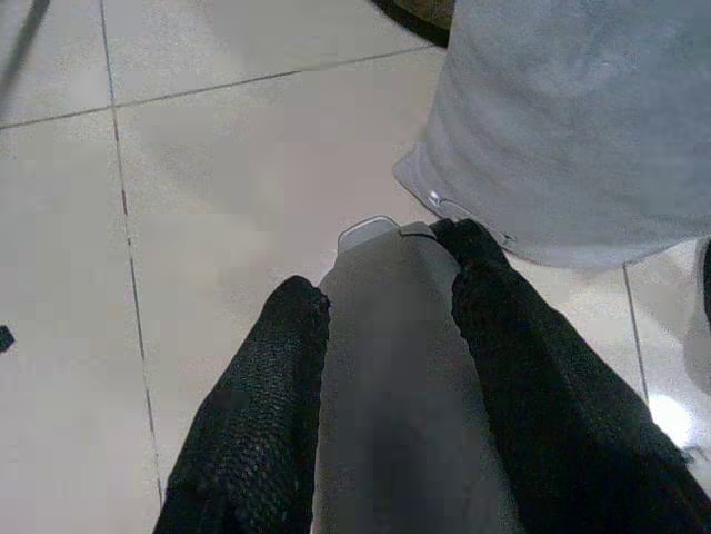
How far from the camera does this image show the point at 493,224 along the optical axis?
0.478 m

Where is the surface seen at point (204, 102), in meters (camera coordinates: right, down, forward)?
(-0.205, -0.215, 0.596)

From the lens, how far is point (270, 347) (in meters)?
0.071

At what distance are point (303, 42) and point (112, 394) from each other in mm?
520

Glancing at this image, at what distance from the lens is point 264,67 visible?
58.9 centimetres

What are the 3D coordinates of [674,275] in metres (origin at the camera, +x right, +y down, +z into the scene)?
(0.373, 0.012, 0.533)

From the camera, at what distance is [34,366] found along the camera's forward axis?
59.4cm

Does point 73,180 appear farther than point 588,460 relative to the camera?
Yes

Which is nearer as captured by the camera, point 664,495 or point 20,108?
point 664,495

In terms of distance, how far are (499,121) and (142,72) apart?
0.511 meters

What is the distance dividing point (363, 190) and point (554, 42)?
1.154 feet

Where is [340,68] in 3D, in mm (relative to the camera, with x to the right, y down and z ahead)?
(-25, -253, 579)

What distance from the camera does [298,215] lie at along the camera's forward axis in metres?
0.579

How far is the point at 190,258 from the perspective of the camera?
0.588 meters

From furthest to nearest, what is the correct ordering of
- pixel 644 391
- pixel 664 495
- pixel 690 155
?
pixel 644 391 → pixel 690 155 → pixel 664 495

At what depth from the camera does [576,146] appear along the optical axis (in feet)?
0.946

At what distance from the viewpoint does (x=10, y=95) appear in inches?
24.29

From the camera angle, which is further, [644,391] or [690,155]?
[644,391]

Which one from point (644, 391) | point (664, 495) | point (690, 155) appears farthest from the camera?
point (644, 391)

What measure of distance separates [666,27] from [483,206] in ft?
0.845

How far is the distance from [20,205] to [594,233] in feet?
2.298

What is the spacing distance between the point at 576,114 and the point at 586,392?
0.247 meters

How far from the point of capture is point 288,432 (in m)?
0.061
